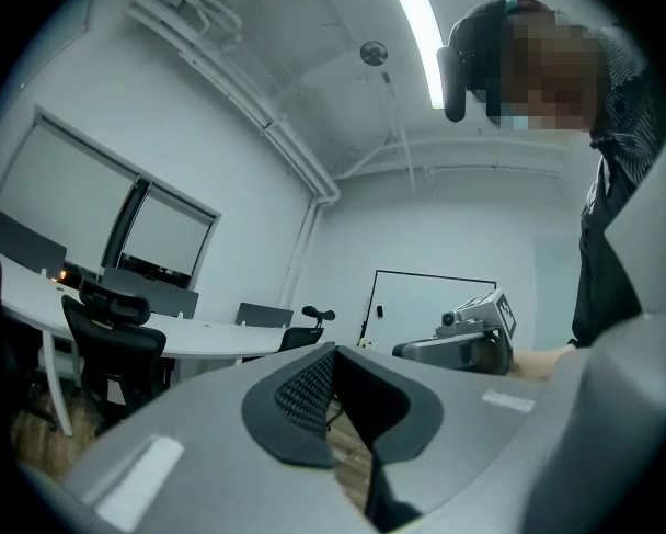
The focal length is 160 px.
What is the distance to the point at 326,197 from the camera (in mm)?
2405

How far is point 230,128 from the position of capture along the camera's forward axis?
1.288 m

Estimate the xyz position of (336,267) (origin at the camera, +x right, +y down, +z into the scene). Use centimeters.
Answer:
(5.3, 0.0, 229.6)

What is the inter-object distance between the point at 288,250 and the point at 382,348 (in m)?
1.681

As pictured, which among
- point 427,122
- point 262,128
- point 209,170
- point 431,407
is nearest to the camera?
point 431,407

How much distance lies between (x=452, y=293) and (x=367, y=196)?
1848 mm

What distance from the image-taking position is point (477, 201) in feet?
5.476

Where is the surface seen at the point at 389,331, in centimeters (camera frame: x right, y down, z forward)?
(56.0, 64.7, 154.3)

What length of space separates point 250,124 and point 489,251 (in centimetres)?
313.7

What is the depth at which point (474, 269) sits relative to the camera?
1503 mm

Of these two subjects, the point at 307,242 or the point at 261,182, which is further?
the point at 307,242

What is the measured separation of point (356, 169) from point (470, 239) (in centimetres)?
177.9

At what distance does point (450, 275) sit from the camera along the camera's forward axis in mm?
1620

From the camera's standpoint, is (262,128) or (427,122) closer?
(262,128)

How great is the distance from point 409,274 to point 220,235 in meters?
1.948

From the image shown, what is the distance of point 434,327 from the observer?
4.477ft

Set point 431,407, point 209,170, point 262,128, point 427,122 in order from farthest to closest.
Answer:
point 427,122 > point 262,128 > point 209,170 > point 431,407

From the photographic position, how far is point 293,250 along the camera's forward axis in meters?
2.316

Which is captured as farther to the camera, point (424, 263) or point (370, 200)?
point (370, 200)

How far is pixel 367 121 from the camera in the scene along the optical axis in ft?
5.928

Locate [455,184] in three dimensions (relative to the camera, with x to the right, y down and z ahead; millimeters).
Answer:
(1727, -1163, 1876)

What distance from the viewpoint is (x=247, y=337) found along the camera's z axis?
133.6 centimetres

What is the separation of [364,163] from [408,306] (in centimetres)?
216.9
